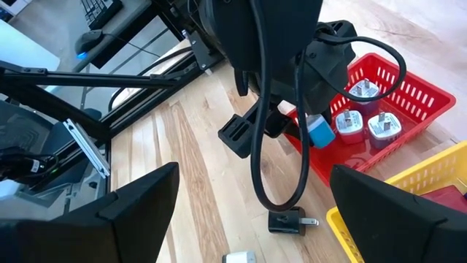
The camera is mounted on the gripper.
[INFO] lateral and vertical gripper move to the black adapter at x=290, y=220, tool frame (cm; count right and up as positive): 5.5, -13.7
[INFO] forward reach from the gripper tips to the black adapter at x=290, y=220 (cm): 12.8
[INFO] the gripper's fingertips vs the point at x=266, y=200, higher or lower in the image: higher
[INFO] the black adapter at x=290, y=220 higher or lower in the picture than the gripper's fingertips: lower
